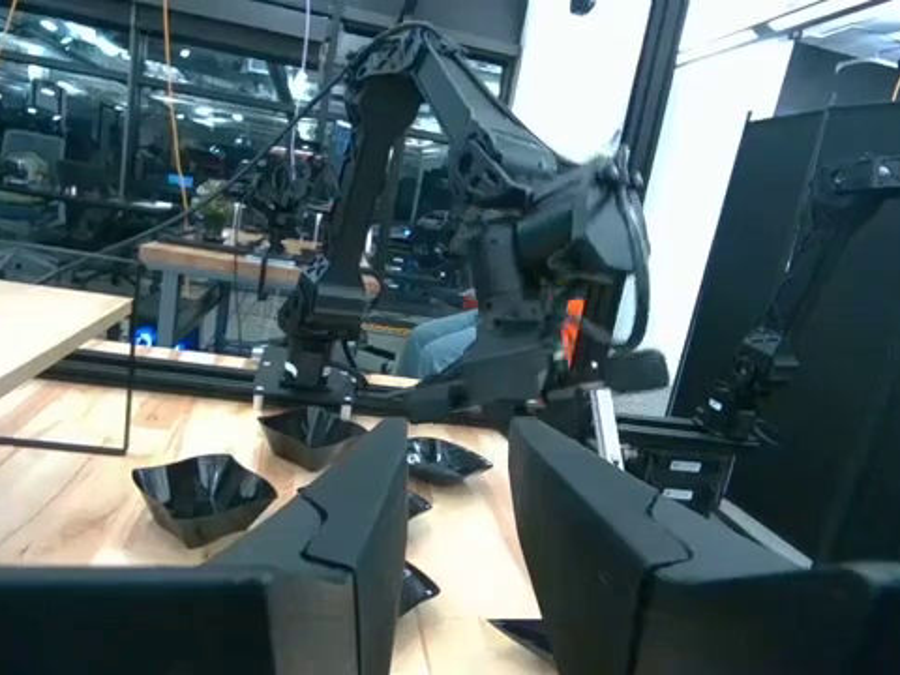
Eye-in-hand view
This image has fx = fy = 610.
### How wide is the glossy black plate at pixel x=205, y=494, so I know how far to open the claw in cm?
about 9.2 cm

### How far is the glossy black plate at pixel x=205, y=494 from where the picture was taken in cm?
about 50.1 cm

